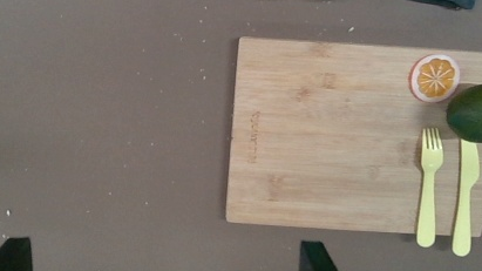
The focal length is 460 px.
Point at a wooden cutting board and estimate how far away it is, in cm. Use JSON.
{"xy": [326, 137], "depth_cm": 55.5}
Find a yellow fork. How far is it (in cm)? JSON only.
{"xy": [433, 157], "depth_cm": 54.5}
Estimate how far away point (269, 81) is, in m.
0.542
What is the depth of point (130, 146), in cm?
58.1
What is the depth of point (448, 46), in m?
0.540
